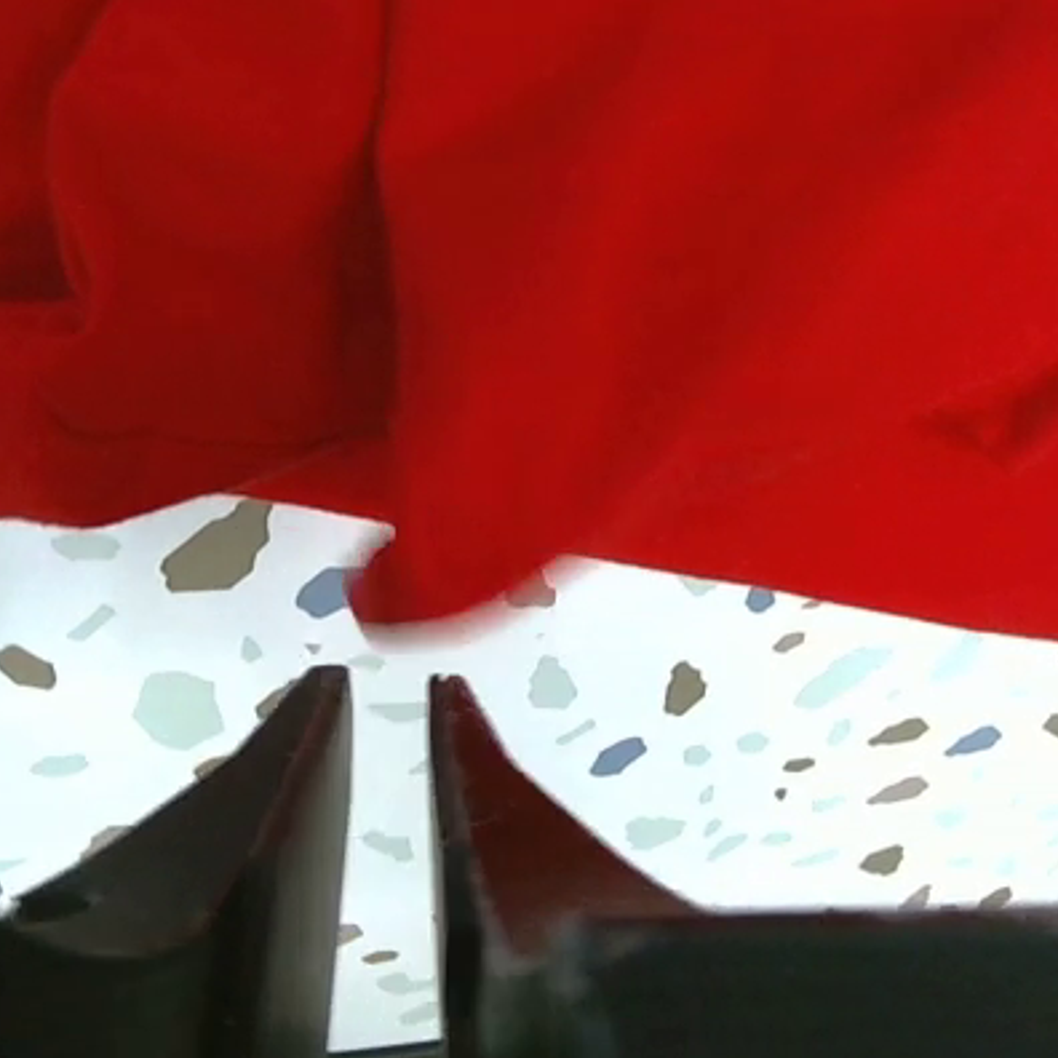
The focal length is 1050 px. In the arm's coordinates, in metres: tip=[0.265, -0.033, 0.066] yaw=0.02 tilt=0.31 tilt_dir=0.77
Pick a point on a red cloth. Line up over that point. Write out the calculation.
Red cloth: pixel (792, 225)
Where the gripper would land: (332, 491)
Offset right in the picture ≈ 0.082 m
Offset up in the picture ≈ 0.042 m
Picture right, in the arm's axes = (cos(yaw), sin(yaw)) = (cos(0.02), sin(0.02)) = (1.000, 0.020)
Picture up, in the arm's axes = (-sin(yaw), cos(yaw)) = (-0.020, 1.000)
Move = offset right * picture right + offset up * picture up = 0.082 * (1.000, 0.020) + 0.042 * (-0.020, 1.000) = (0.081, 0.044) m
New position = tip + move = (0.265, -0.033) + (0.081, 0.044) = (0.346, 0.011) m
Distance to move = sqrt(0.081^2 + 0.044^2) = 0.092 m
Lined up already (within 0.02 m)? 0.092 >= 0.02, so no
